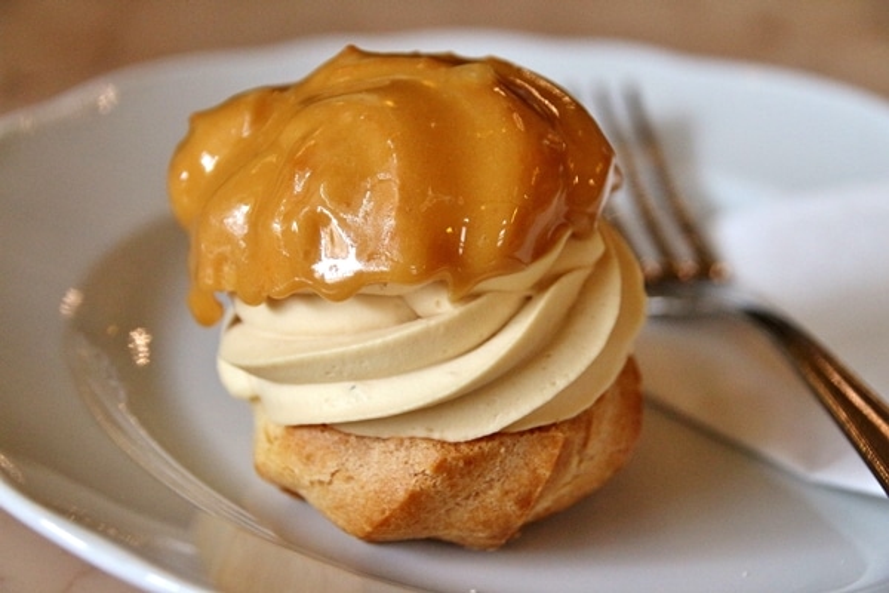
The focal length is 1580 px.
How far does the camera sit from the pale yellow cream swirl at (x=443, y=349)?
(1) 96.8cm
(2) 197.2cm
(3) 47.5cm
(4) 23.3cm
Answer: 4
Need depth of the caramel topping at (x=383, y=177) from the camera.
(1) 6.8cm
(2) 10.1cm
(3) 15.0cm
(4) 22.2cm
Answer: 4
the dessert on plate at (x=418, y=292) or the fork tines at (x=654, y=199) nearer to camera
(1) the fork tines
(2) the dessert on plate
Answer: 2
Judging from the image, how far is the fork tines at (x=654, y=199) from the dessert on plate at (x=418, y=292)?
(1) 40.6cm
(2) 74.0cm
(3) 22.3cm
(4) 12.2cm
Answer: 4
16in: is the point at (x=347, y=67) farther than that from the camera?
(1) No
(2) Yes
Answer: 1
